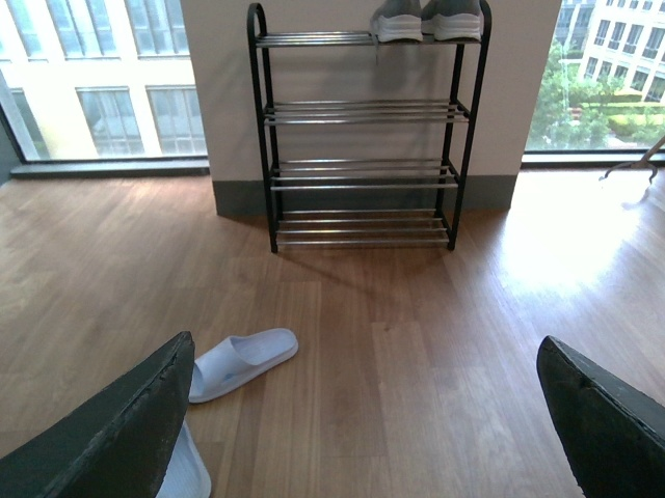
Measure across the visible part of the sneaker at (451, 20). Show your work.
True size ~ 11.2 cm
Edges: (422, 20), (479, 20)
Size in the image = 479 - 422 = 57 px
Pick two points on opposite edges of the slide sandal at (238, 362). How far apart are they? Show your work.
True size ~ 8.2 cm
Edges: (225, 339), (249, 380)
Size in the image = sqrt((249 - 225)**2 + (380 - 339)**2) = 48 px
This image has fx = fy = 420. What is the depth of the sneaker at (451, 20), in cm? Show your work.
Depth = focal length * true size / size in the image = 420 * 11.2 / 57 = 82.5 cm
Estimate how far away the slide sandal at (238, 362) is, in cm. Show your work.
Depth = focal length * true size / size in the image = 420 * 8.2 / 48 = 71.7 cm
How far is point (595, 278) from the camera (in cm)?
99.2
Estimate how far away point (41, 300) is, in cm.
94.4
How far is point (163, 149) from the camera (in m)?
1.590
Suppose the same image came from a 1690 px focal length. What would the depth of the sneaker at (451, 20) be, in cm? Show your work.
Depth = focal length * true size / size in the image = 1690 * 11.2 / 57 = 332.1 cm
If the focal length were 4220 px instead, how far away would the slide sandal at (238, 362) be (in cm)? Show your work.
Depth = focal length * true size / size in the image = 4220 * 8.2 / 48 = 720.9 cm
